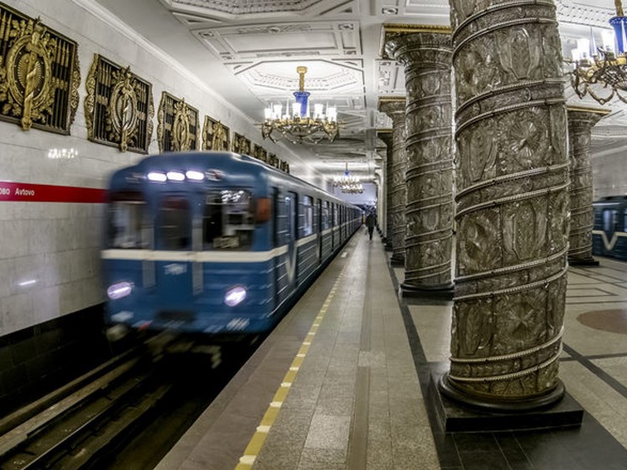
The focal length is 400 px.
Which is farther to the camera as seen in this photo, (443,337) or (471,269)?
(443,337)

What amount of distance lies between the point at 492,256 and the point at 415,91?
215 inches

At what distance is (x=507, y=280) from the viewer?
2.94m

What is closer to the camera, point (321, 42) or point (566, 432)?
point (566, 432)

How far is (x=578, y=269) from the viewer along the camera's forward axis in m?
12.5

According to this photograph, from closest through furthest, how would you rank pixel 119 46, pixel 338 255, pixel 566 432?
pixel 566 432 < pixel 119 46 < pixel 338 255

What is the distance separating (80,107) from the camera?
6.65m

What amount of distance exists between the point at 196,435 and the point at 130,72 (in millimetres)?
7302

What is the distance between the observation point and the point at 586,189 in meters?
13.3

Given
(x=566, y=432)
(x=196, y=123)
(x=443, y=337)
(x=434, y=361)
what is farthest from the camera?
(x=196, y=123)

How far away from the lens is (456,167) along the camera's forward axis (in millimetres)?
3341

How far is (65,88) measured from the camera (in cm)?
630

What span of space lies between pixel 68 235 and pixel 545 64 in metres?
6.84

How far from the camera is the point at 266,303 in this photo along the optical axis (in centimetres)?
496

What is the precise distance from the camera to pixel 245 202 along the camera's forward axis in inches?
192

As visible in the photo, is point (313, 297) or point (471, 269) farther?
point (313, 297)

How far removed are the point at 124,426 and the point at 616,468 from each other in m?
4.20

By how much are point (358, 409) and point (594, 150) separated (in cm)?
2648

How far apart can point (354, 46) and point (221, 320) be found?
6.81 meters

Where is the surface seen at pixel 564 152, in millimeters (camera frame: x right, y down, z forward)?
(1871, -612, 2949)

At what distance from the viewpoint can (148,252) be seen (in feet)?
16.1

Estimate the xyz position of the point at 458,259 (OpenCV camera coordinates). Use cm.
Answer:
(120, 21, 328)

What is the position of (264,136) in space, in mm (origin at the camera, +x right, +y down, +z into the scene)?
(-1419, -2842, 11437)
